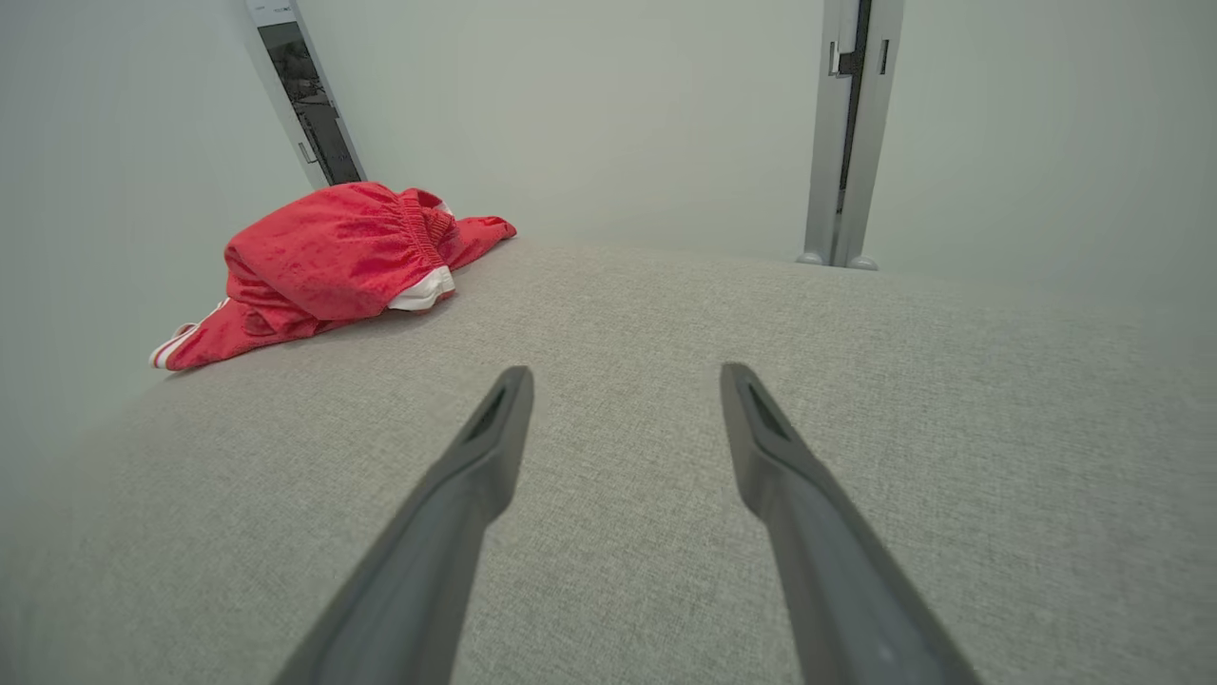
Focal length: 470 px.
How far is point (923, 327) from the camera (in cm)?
28.8
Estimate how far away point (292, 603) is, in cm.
20.9
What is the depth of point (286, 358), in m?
0.382
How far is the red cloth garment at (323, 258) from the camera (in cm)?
38.3
